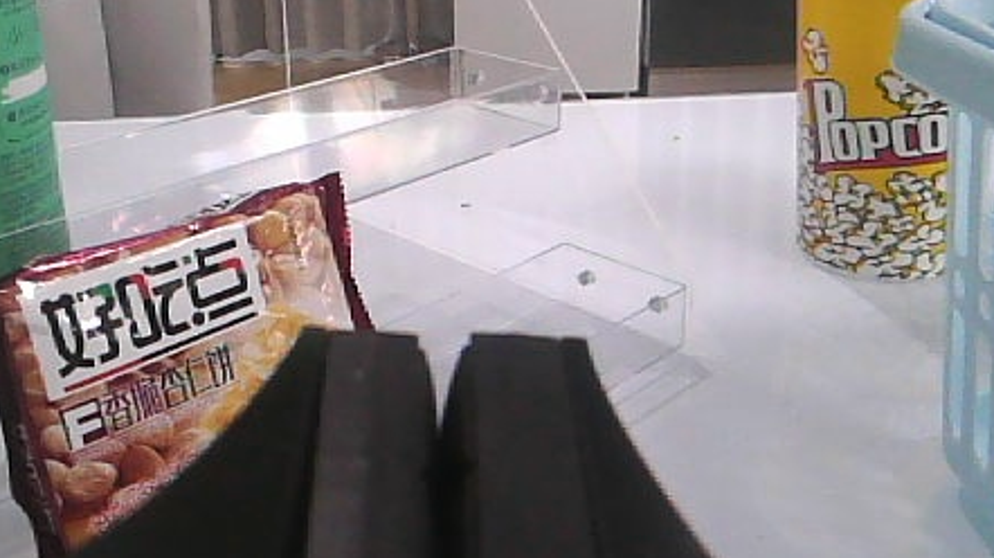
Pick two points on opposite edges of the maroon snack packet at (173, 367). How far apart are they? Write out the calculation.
True size ≈ 13.0 cm
Endpoints: (4, 425), (362, 304)
Size in pixels = √((362 − 4)² + (425 − 304)²) = 378 px
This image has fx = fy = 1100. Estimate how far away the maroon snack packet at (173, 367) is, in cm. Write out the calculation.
Depth = focal length × true size ÷ size in pixels = 1100 × 13.0 ÷ 378 = 37.8 cm
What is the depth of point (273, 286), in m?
0.38
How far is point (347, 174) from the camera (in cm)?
45.1
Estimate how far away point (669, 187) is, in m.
0.74
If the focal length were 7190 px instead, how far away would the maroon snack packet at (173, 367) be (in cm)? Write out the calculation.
Depth = focal length × true size ÷ size in pixels = 7190 × 13.0 ÷ 378 = 247.3 cm
